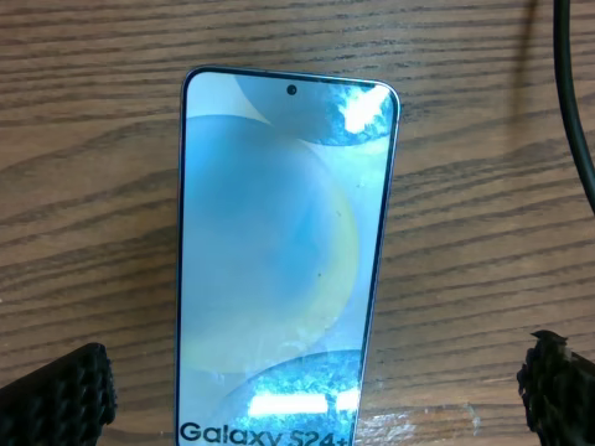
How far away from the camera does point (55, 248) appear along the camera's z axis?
6.23 inches

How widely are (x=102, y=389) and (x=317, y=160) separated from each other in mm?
94

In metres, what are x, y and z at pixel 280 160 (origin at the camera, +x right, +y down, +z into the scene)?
(-0.006, -0.022, 0.143)

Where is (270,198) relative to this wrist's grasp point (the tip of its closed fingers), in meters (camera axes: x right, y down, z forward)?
(-0.011, -0.043, 0.050)

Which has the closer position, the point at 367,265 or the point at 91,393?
the point at 91,393

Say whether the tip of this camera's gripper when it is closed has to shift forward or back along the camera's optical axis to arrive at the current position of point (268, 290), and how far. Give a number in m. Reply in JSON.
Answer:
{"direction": "forward", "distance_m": 0.058}

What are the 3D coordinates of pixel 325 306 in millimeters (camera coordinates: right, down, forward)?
(11, 32, 155)

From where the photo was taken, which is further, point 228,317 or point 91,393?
point 228,317

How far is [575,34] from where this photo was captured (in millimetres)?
142

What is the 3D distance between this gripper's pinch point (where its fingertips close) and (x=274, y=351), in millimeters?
67

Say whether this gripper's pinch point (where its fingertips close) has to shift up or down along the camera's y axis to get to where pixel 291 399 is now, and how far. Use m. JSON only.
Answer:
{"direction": "down", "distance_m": 0.038}

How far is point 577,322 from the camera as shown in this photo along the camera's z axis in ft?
0.548

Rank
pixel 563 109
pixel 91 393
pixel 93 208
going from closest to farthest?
pixel 91 393 < pixel 563 109 < pixel 93 208

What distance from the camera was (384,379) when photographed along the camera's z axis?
0.172 m

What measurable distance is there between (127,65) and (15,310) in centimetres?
10.8

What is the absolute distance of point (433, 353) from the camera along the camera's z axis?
0.556 ft

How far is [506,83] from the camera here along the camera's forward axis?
146 millimetres

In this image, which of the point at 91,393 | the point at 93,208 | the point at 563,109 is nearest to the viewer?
the point at 91,393

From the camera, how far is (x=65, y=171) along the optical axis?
152 mm

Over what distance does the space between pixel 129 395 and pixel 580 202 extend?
0.202 meters

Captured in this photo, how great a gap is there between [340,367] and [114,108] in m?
0.130

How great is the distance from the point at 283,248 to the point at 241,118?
0.049m

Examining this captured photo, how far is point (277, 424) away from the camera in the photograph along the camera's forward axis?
0.546ft

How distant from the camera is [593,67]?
145 mm

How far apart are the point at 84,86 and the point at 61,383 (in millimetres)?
109

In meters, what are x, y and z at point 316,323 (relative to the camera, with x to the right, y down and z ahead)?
(0.008, 0.039, 0.156)

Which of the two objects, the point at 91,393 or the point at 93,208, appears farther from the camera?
the point at 93,208
